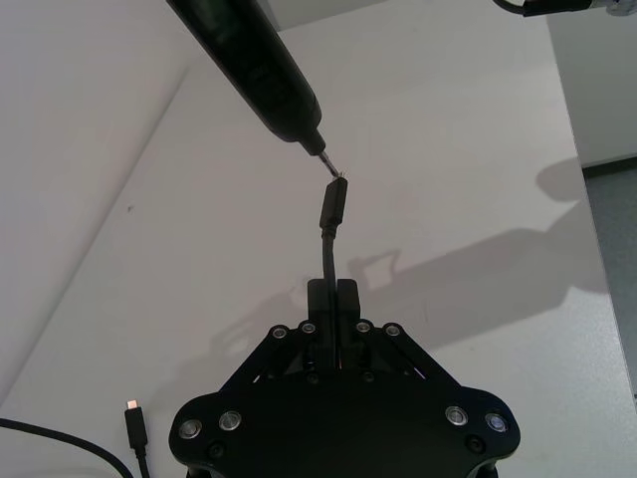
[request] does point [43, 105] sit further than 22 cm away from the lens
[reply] yep
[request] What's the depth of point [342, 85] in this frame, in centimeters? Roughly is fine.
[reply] approximately 55 cm
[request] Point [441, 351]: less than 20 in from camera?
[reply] yep
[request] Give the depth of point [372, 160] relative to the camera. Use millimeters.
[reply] approximately 420 mm
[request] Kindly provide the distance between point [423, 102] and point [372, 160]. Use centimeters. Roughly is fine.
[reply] approximately 12 cm
